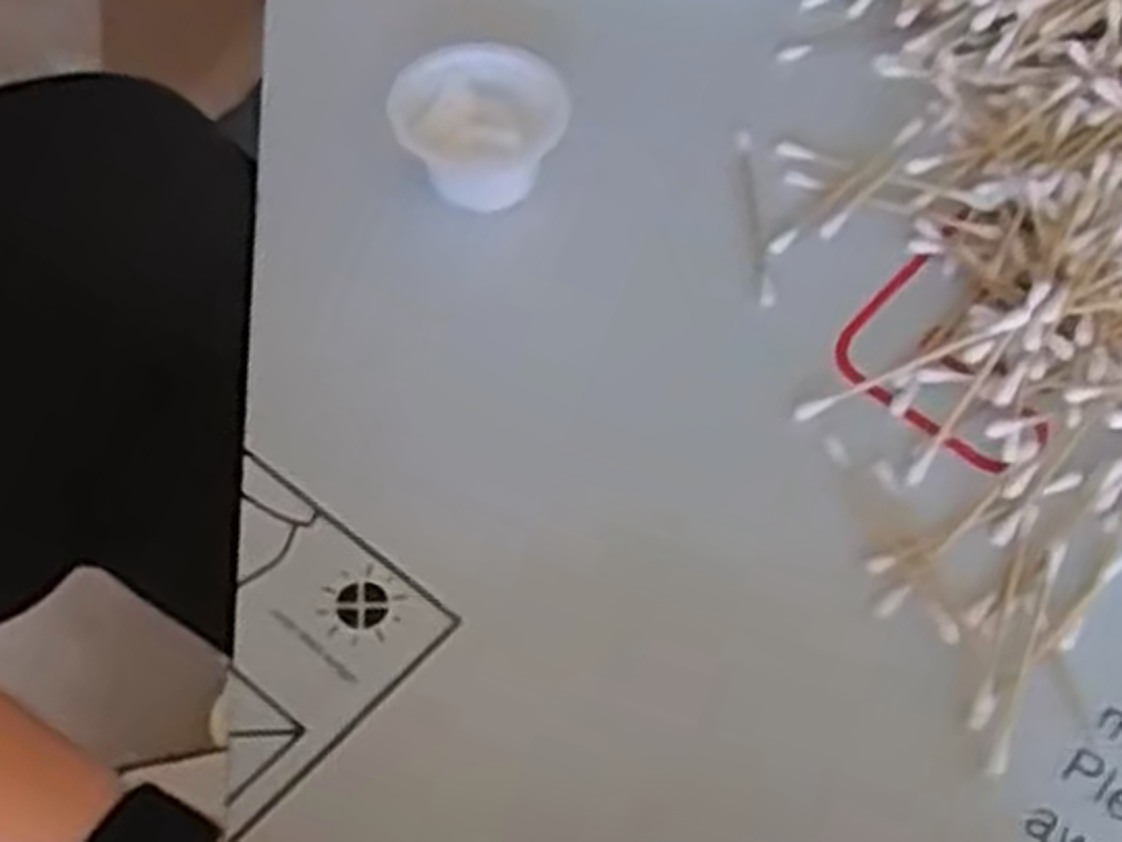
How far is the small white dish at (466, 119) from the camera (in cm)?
45.5
